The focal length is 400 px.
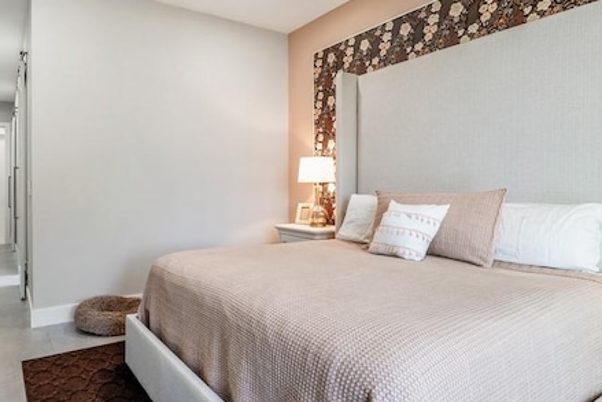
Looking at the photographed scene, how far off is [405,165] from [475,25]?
103 cm

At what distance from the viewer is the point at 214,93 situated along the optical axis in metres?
3.80

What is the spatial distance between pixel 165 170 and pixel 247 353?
2.53 meters

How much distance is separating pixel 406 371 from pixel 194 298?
3.24 feet

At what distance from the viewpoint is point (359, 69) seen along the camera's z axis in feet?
11.8

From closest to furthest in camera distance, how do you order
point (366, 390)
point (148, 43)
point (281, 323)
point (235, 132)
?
point (366, 390)
point (281, 323)
point (148, 43)
point (235, 132)

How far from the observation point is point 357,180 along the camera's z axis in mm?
3524

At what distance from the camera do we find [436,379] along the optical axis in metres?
1.00

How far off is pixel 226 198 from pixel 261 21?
181 centimetres

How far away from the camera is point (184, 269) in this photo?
6.22 feet

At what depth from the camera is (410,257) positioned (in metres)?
2.26

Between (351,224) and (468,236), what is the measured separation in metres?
0.94

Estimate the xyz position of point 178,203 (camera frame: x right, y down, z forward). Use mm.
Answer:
(-1128, 23, 3603)

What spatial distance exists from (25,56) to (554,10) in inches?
163

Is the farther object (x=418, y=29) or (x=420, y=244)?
(x=418, y=29)

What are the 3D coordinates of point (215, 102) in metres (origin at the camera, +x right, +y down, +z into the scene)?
(-0.83, -0.96, 3.81)

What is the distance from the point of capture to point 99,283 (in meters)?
3.17

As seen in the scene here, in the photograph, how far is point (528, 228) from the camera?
223 cm

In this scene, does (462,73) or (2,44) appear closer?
(462,73)

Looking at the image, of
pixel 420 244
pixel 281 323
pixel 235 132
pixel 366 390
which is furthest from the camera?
pixel 235 132

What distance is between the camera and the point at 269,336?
1251 mm

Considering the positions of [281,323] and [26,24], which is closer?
[281,323]

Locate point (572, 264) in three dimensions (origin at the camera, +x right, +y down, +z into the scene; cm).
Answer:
(123, 28, 207)
